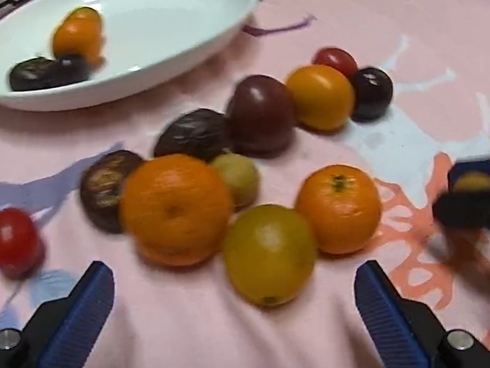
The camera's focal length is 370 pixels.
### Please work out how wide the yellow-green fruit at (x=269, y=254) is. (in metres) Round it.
0.04

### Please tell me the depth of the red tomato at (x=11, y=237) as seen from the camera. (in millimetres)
144

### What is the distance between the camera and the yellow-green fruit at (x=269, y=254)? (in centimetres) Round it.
13

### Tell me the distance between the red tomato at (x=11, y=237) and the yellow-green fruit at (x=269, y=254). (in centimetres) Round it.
11

